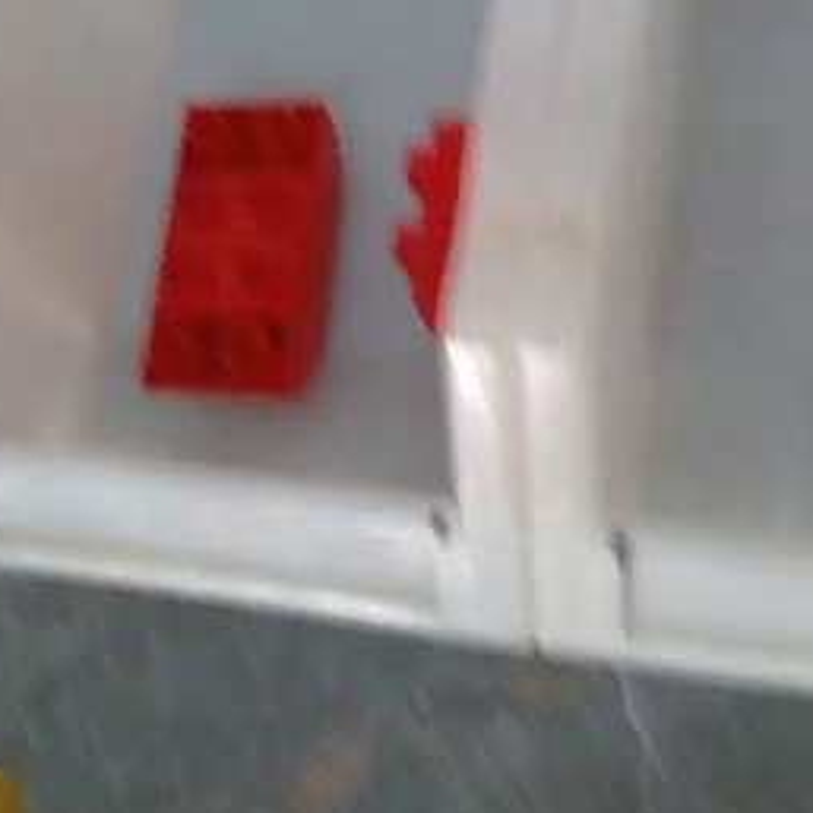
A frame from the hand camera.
Width across the red lego at (251, 232), please. Use cm. Round it. Just the number.
Answer: 4
How long is the red lego at (251, 232), measured along its longest visible side, in cm? Round it. Just the number.
Answer: 6
At what distance from the camera does the red lego at (251, 232) appear, in cm? Round it. Just the number.
Answer: 25
